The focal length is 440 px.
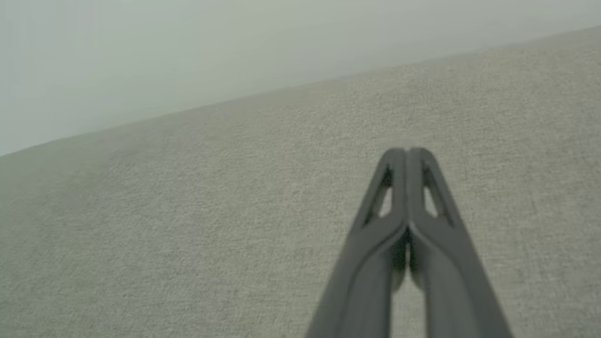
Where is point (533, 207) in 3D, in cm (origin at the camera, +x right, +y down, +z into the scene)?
(12.6, 2.2, 21.8)

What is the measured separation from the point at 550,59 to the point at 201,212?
30.8cm

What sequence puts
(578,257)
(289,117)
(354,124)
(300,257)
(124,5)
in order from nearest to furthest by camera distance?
(578,257) → (300,257) → (354,124) → (289,117) → (124,5)

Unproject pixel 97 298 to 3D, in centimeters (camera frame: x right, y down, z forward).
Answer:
(-12.5, 8.1, 31.3)

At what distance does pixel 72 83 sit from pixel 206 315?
0.710 meters

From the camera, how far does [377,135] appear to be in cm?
33.1

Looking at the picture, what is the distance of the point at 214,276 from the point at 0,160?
539 millimetres

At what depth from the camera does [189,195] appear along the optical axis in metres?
0.365

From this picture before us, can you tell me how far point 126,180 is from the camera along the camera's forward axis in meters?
0.432

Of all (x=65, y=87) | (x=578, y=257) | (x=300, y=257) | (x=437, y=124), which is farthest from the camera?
(x=65, y=87)

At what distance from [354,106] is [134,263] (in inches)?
8.07

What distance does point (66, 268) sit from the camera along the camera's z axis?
35.3 cm

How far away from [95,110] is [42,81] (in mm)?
97

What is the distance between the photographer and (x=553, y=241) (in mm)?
198

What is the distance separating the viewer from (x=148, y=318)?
0.278m

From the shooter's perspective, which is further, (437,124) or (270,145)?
(270,145)

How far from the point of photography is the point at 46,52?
812 mm

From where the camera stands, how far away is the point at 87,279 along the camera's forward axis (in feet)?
1.090

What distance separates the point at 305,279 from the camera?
249mm

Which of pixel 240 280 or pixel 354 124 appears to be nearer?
pixel 240 280

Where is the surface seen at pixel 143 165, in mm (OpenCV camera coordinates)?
(-141, -5, 444)

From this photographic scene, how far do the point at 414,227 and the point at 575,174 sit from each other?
20.0 centimetres

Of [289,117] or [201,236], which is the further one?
[289,117]
